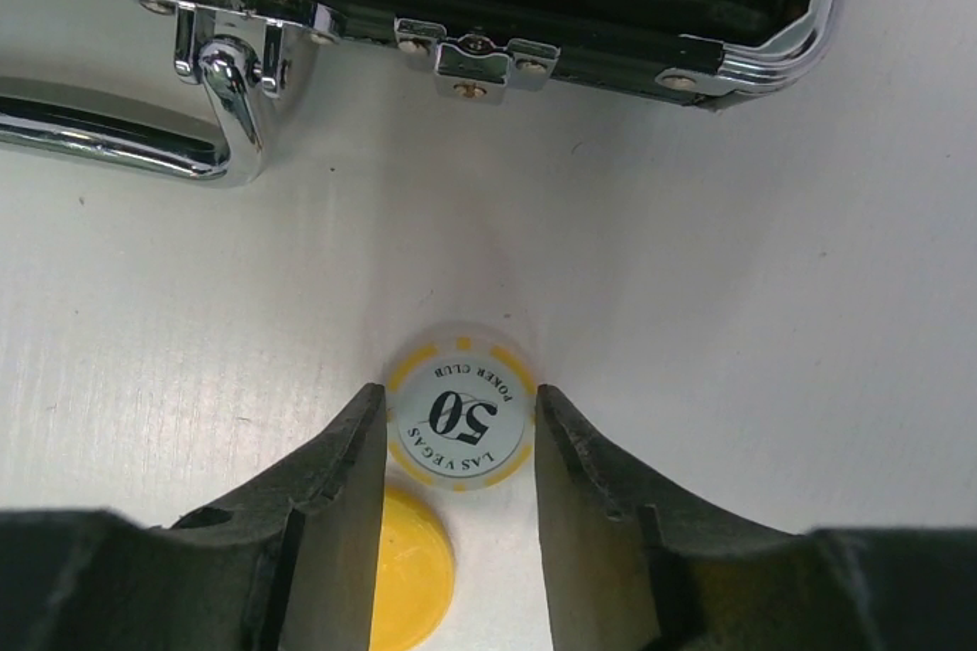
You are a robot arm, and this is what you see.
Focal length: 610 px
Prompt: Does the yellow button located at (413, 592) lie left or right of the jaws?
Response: left

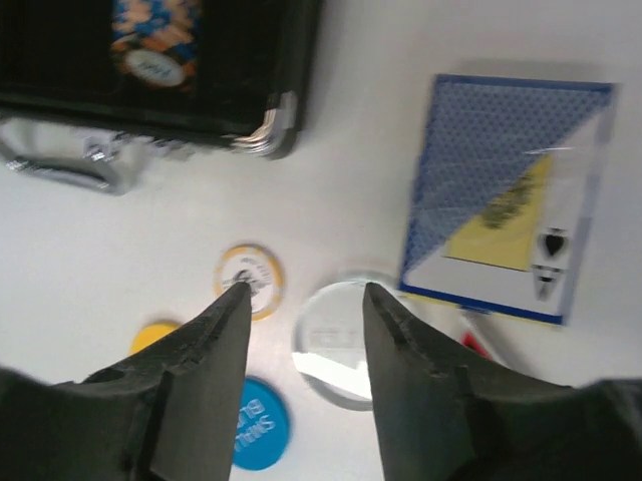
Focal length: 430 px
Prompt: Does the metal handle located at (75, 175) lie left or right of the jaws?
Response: left

